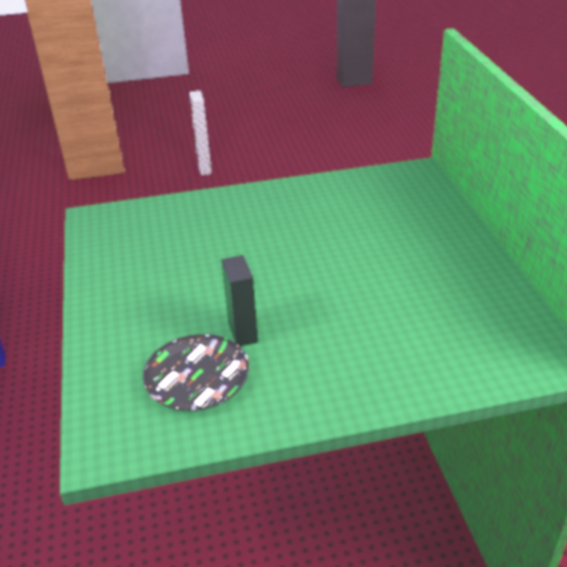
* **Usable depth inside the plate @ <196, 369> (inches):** 0.6
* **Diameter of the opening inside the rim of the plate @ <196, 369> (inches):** 6.3
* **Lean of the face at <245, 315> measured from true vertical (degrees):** 0
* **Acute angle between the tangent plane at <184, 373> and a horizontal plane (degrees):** 0
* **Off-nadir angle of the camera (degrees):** 52
